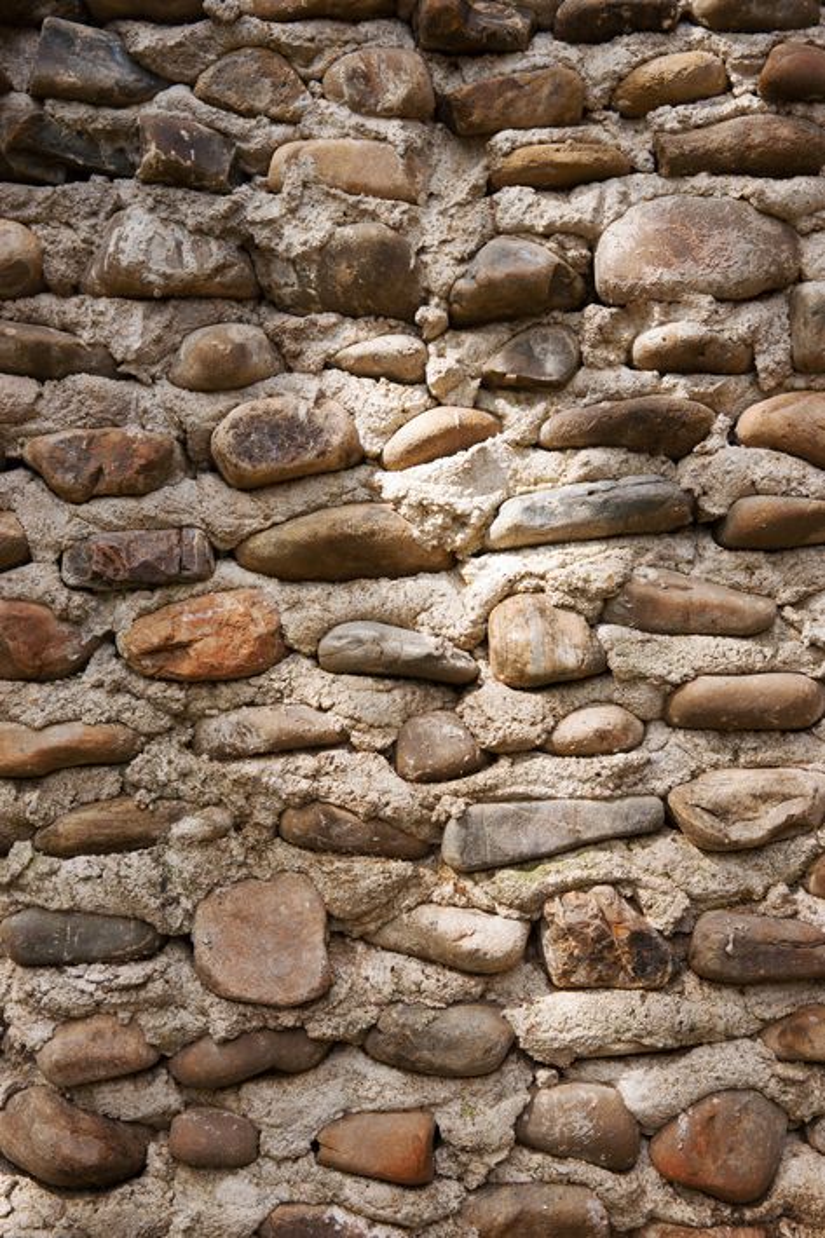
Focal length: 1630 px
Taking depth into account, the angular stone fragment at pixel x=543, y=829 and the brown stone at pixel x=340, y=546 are 29 centimetres apart.
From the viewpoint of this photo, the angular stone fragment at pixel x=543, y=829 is 133 centimetres away.
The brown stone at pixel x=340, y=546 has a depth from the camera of 137 centimetres.
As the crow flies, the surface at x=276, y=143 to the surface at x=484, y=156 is 18 centimetres.
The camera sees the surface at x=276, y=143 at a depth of 143 centimetres.
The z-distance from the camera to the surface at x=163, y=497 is 139 centimetres.
